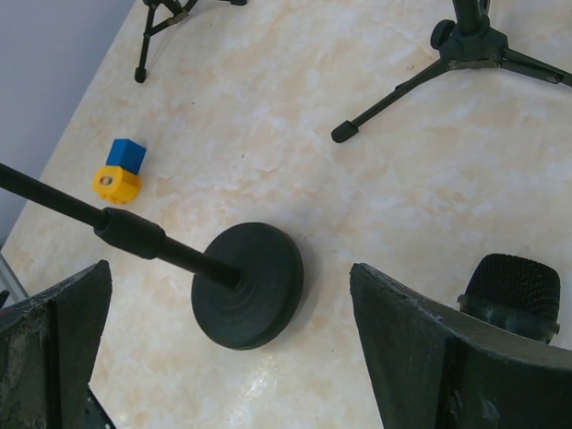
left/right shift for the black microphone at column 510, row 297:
Right: 0.152 metres.
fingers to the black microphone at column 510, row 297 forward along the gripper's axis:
0.025 metres.
